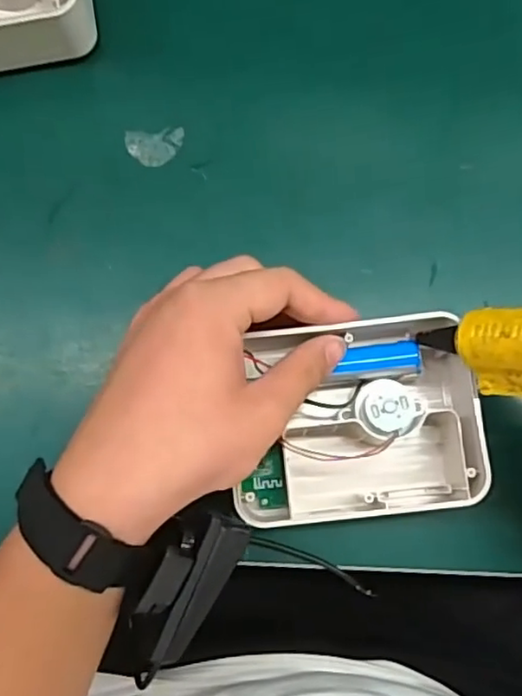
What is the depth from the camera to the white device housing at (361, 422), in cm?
33.5
